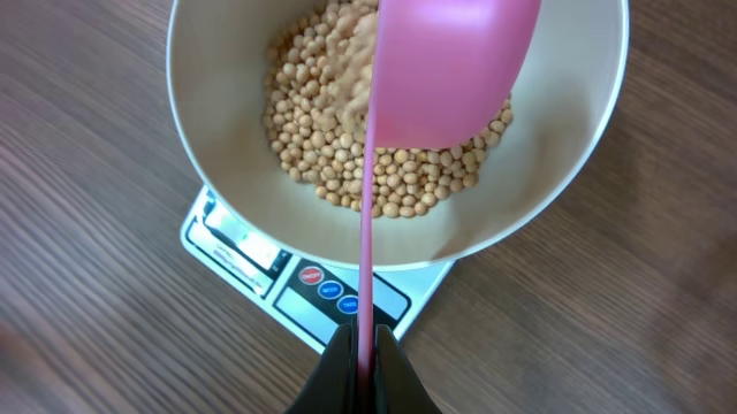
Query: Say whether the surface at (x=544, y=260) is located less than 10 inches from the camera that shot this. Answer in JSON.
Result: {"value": true}
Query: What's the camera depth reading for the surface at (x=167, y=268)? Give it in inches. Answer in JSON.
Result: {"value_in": 10.0}
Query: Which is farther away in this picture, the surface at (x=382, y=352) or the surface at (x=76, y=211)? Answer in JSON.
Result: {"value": "surface at (x=76, y=211)"}
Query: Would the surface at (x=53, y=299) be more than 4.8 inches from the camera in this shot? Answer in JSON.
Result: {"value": true}
